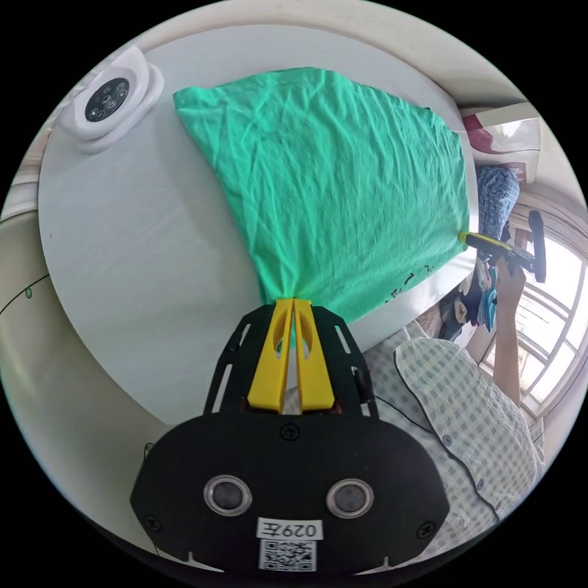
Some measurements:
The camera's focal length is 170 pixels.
**What distance separates pixel (203, 338) from the camera?**
19.6 cm.

**depth from camera for pixel (327, 240)**
19.7 cm.

**From pixel (327, 240), how far is pixel (361, 305)?**
11.3 cm.

**Estimate the distance from the camera to pixel (206, 267).**
16.9 cm.

**What's nearer the camera in this picture, pixel (361, 305) or pixel (341, 212)?**
Pixel (341, 212).

